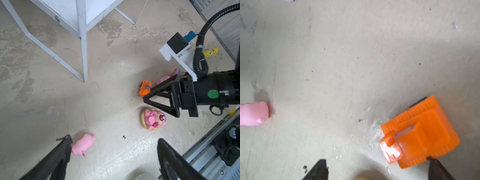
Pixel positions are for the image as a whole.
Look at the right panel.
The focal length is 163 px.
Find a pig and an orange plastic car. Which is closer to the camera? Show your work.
Pig: at (249, 114), depth ≈ 18.7 cm
Orange plastic car: at (421, 133), depth ≈ 8.8 cm
Comparison: 8.8 < 18.7
Closer to the camera: orange plastic car
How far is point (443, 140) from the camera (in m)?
0.086
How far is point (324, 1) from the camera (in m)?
0.153
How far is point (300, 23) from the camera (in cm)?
17.2
